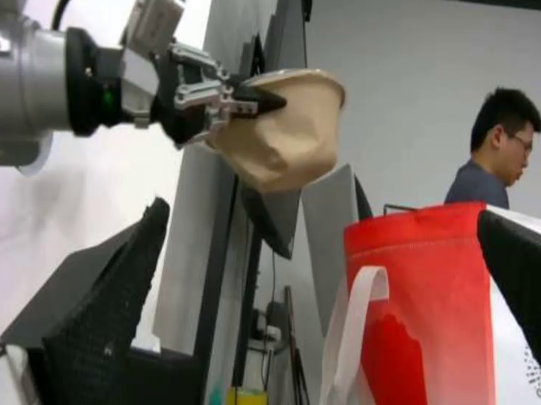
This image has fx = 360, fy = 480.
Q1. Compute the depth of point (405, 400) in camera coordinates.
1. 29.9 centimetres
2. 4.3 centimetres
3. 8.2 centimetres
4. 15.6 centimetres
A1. 1

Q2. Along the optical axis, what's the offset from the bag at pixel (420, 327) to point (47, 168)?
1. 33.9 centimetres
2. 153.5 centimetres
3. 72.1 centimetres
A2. 3

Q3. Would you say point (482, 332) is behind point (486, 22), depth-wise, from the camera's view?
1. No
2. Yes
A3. 1

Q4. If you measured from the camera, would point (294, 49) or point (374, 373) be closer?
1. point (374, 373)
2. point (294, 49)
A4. 1

